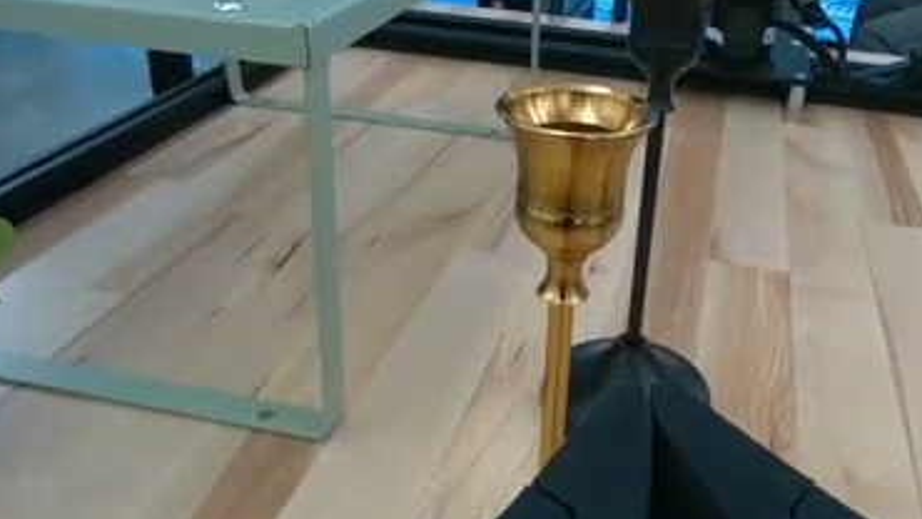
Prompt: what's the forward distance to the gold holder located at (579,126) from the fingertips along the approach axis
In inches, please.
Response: Approximately 3.2 inches.

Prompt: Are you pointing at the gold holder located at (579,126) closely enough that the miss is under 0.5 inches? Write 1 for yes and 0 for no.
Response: 0

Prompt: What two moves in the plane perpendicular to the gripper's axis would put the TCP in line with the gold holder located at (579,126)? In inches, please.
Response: Left by 0.4 inches, then up by 1.1 inches.

